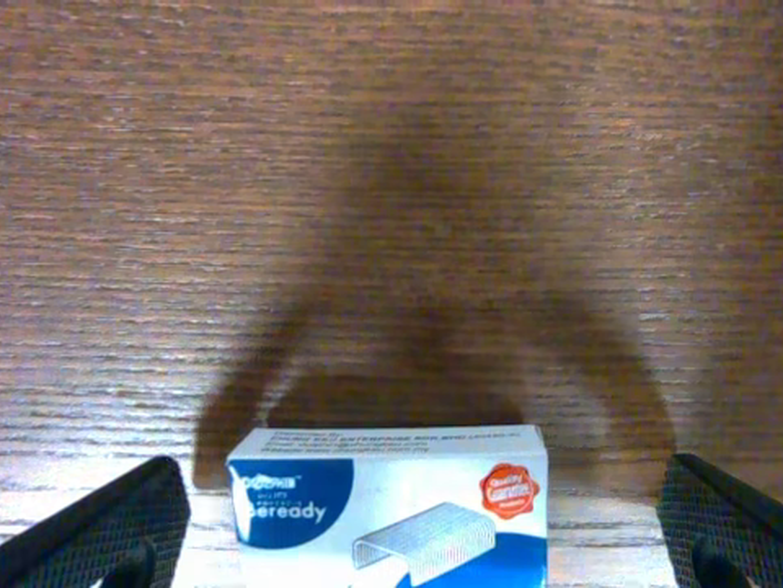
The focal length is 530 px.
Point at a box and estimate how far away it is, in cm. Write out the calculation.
Position in the image: (376, 507)
Endpoints: (234, 506), (545, 506)
Size in the image = 545 - 234 = 311 px
True size: about 5.0 cm
Depth = focal length * true size / size in the image = 530 * 5.0 / 311 = 8.5 cm
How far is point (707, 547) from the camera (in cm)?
8.2
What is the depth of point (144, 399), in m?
0.10
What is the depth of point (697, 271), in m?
0.09
